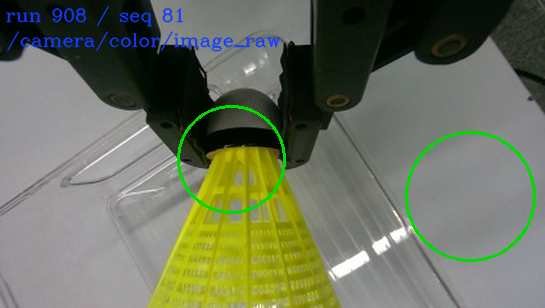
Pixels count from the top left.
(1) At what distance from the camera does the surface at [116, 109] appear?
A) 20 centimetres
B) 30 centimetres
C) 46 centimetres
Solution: A) 20 centimetres
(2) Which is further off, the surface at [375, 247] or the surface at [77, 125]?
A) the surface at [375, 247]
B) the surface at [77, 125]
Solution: B) the surface at [77, 125]
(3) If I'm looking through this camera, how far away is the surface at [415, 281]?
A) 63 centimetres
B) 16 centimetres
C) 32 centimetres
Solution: B) 16 centimetres
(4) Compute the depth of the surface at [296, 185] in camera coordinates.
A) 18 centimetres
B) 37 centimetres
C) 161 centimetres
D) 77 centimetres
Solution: A) 18 centimetres
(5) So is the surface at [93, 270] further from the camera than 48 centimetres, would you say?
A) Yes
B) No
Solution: B) No
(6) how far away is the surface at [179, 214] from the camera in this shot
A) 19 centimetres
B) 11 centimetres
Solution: A) 19 centimetres
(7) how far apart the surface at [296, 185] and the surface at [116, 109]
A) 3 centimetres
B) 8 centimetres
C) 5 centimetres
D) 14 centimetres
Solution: D) 14 centimetres
